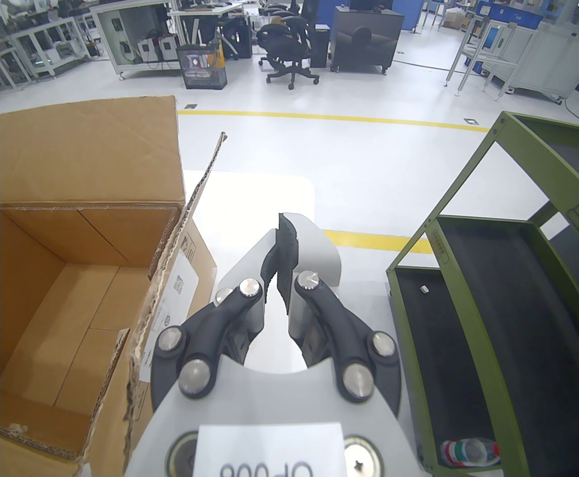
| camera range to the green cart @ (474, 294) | 521 mm |
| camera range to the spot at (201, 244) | 323 mm |
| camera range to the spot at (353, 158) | 1655 mm |
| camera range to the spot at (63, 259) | 386 mm |
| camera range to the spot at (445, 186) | 1443 mm |
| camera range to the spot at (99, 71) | 3228 mm |
